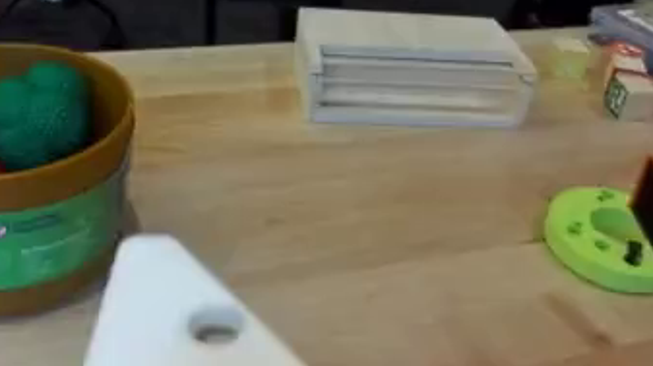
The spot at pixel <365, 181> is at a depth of 50.8 cm.
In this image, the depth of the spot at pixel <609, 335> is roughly 41.3 cm.
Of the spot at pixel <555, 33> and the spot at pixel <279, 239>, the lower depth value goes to the spot at pixel <279, 239>.
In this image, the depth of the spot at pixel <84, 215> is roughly 35.0 cm.
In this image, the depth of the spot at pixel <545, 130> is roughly 59.8 cm.
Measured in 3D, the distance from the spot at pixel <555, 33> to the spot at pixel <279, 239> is 47.1 cm.
